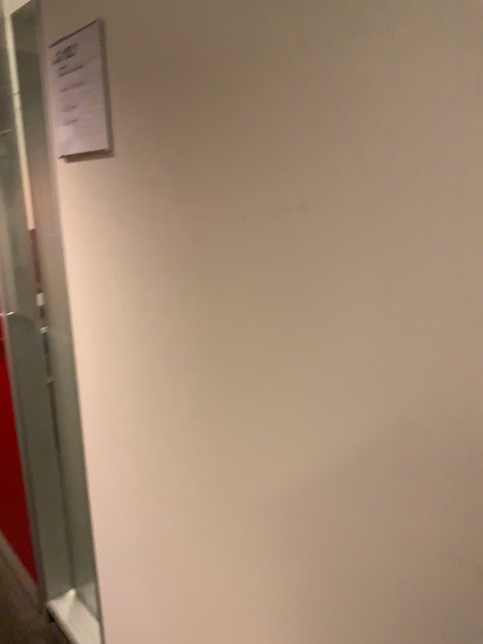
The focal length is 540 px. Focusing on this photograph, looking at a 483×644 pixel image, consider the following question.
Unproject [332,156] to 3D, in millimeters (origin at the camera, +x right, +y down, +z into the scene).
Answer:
(99, -171, 579)

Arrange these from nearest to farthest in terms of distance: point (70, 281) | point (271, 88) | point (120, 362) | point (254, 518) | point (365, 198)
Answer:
point (365, 198)
point (271, 88)
point (254, 518)
point (120, 362)
point (70, 281)

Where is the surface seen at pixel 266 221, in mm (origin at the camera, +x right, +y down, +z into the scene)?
(33, -117, 673)

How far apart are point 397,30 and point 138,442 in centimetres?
84

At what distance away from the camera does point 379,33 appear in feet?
1.68

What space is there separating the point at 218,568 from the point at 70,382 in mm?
914

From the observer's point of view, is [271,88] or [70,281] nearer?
[271,88]

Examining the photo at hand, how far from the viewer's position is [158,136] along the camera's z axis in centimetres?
83

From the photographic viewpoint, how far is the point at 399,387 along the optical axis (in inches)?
22.0

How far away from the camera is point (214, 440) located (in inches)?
33.5

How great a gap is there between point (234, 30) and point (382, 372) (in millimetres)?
452

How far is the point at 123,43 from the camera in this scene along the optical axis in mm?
865

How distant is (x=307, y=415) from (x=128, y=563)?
0.77m

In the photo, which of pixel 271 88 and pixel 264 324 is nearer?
pixel 271 88

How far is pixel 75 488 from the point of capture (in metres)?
1.71

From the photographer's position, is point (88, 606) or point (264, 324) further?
point (88, 606)

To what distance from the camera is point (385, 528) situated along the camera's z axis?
0.61 meters

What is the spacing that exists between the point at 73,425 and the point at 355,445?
4.12ft

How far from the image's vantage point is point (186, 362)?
2.86 ft

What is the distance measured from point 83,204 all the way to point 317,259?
63 cm

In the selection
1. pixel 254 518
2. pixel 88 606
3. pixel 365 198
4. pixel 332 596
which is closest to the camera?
pixel 365 198

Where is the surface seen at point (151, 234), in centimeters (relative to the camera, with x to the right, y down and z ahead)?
(-15, -13, 89)

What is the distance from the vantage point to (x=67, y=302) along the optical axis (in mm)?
1273
